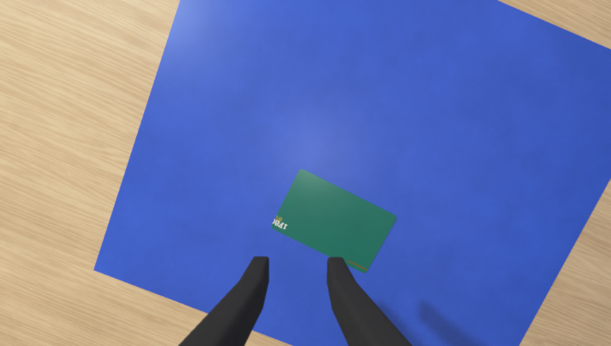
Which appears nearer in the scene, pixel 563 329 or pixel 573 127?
pixel 573 127

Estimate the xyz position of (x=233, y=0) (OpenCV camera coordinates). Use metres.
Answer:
(-0.052, -0.126, 0.202)

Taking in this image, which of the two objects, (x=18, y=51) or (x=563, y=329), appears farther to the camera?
(x=563, y=329)

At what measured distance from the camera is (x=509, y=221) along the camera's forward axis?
0.719 feet

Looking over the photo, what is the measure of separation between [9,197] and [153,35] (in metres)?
0.177

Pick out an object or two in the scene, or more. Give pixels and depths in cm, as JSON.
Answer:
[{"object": "card", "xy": [333, 220], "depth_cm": 22.0}]

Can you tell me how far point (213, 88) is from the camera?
0.210m

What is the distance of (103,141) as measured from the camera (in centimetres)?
21.8

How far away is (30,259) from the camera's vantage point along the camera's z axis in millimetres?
231

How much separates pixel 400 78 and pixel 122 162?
0.225 meters

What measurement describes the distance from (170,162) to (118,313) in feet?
0.459

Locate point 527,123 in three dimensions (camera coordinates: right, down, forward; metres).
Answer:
(0.168, -0.037, 0.210)

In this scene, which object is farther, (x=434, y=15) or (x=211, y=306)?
(x=211, y=306)

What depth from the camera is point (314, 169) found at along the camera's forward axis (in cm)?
21.6

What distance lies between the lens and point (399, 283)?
0.227m

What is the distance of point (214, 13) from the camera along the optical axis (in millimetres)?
203

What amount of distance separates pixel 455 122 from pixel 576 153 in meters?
0.097

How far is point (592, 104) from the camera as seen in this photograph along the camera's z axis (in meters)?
0.207
